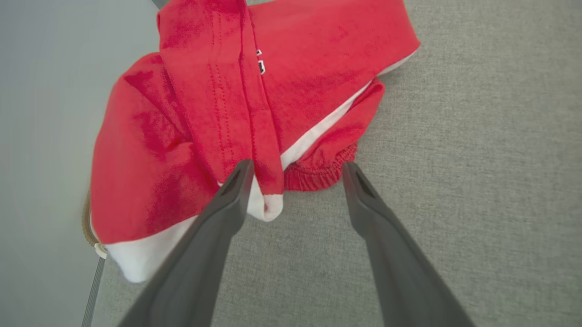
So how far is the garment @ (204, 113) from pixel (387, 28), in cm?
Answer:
11 centimetres.
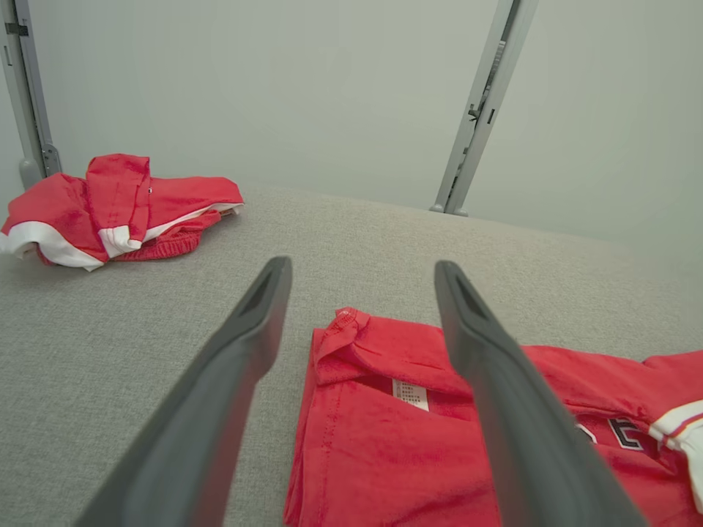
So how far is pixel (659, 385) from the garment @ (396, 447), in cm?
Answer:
24 centimetres.
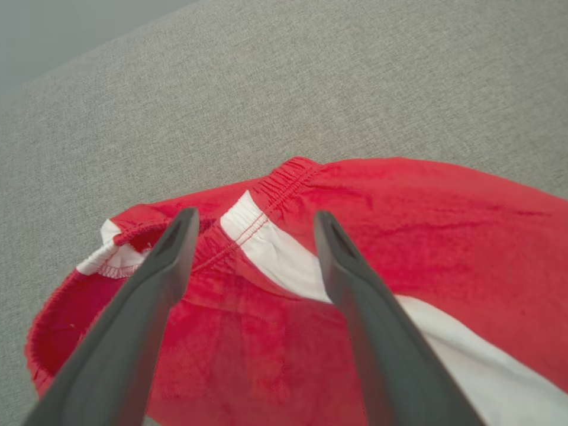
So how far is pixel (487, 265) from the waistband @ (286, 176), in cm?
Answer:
10 centimetres.
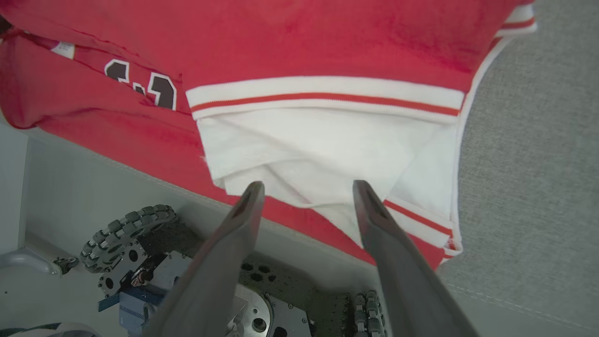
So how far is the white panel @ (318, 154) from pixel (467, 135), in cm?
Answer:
9 centimetres.
